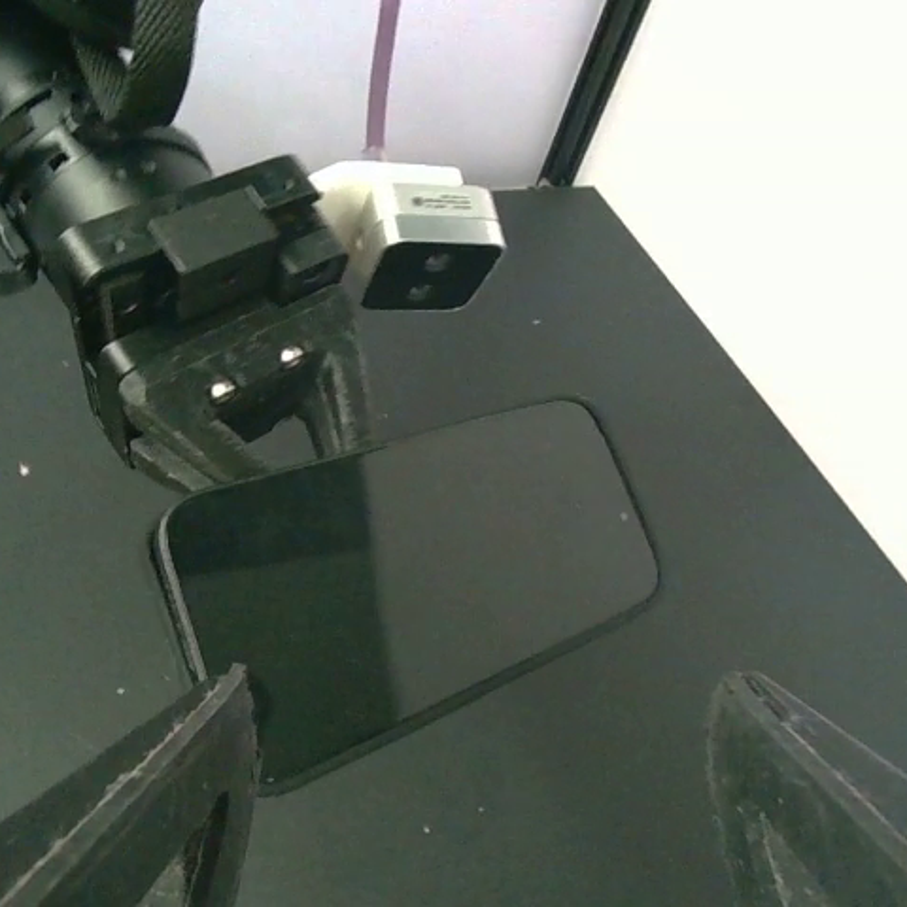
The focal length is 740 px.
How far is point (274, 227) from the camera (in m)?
0.183
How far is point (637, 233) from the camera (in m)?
0.782
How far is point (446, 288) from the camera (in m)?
0.251
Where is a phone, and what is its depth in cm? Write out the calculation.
Position in the image: (384, 584)
Edges: (350, 455), (468, 700)
Size in pixels = sqrt((468 - 350)^2 + (700 - 455)^2) = 272 px
Physical size ≈ 7.1 cm
Depth = focal length * physical size / size in pixels = 740 * 7.1 / 272 = 19.3 cm
